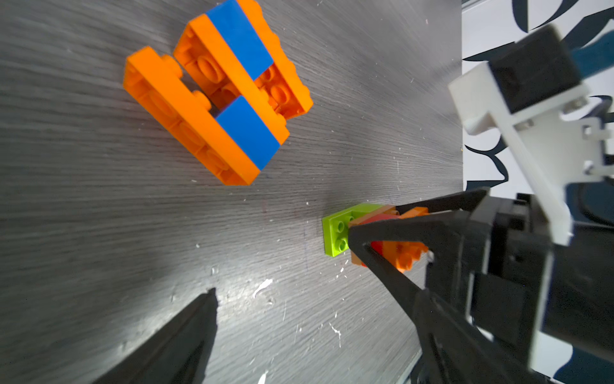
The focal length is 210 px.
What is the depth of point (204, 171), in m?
0.123
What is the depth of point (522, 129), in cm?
10.5
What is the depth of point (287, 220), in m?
0.164
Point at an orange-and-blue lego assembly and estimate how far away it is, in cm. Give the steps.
Pixel: (229, 52)
Edge pixels: (174, 136), (273, 33)
Apparent size = sqrt((273 - 174)^2 + (136 - 33)^2) = 143 px
Physical size: about 7.4 cm
Distance from the camera = focal length * physical size / apparent size = 210 * 7.4 / 143 = 10.9 cm
